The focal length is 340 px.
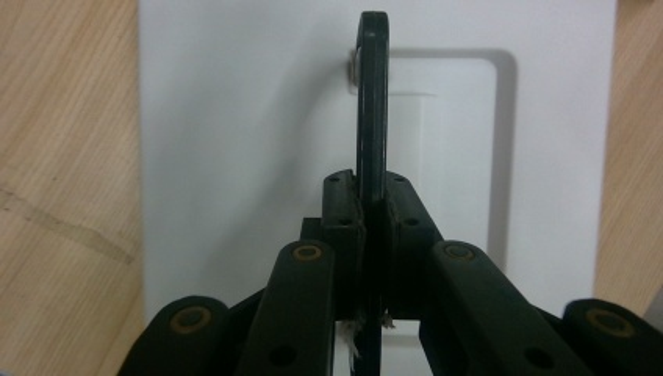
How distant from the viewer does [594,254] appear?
18.3 cm

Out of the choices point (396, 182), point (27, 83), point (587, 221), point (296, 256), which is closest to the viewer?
point (296, 256)

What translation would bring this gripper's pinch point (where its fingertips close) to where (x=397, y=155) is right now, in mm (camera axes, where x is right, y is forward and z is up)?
(23, 55, 24)

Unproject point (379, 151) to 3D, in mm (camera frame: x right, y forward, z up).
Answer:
(12, 88, 10)

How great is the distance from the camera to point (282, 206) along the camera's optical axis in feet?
0.561

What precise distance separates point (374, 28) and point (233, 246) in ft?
0.415

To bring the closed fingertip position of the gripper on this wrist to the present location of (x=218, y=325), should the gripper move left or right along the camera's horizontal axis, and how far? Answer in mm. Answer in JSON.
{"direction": "left", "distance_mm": 29}

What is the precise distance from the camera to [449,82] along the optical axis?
0.167 meters

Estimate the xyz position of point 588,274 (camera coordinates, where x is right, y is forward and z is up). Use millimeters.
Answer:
(141, 184, -47)

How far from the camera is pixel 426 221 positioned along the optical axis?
0.265ft

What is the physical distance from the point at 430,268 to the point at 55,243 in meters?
0.184

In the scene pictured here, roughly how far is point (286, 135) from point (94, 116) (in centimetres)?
9.2

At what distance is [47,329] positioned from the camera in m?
0.171

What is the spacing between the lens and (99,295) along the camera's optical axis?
17.1 centimetres

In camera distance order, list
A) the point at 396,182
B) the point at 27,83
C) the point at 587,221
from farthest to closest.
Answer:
1. the point at 587,221
2. the point at 27,83
3. the point at 396,182

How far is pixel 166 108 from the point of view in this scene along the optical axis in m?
0.163

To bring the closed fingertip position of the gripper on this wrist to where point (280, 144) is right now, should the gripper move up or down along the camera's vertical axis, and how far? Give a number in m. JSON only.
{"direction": "up", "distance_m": 0.029}

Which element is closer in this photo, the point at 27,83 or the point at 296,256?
the point at 296,256

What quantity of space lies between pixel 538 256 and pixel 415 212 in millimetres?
136

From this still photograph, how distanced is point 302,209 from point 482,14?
5.22 inches

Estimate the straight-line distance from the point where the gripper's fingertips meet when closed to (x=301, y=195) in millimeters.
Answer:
63

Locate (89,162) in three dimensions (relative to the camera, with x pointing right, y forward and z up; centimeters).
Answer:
(-11.8, 16.4, 1.3)

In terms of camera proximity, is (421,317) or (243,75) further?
(243,75)

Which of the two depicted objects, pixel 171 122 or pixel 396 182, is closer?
pixel 396 182

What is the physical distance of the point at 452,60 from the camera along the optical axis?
6.57 inches

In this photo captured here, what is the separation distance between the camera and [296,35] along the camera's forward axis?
0.539ft

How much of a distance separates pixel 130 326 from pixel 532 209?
218 millimetres
